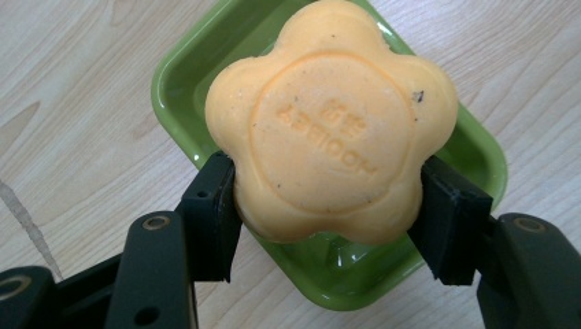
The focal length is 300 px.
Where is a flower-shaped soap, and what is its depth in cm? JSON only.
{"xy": [332, 111], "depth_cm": 6.0}
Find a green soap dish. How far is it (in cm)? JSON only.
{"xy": [344, 273], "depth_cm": 13.4}
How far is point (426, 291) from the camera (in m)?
0.145
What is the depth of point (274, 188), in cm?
6.3
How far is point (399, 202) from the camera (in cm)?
6.8
